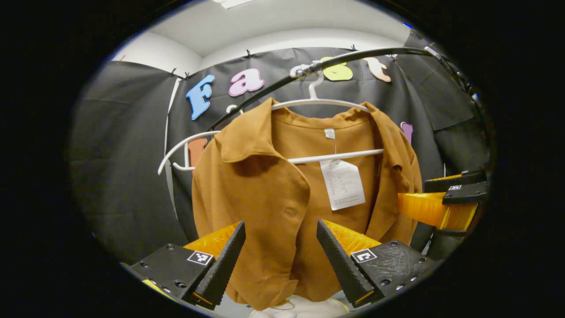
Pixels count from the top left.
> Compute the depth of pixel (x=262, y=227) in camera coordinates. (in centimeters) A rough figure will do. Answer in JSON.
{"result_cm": 16}
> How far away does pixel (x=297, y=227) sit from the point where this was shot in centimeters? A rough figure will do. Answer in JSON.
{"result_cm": 15}
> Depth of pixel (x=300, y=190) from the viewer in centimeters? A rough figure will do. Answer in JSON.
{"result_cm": 15}
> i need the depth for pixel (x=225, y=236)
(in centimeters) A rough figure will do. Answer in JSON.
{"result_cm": 10}
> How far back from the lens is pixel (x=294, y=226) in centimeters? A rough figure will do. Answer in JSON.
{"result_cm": 15}
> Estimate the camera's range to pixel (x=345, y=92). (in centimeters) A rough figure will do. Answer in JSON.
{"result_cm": 58}
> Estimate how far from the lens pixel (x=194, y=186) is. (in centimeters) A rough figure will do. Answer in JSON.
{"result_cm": 17}
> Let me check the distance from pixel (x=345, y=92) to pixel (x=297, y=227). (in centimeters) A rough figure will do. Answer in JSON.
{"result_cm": 72}
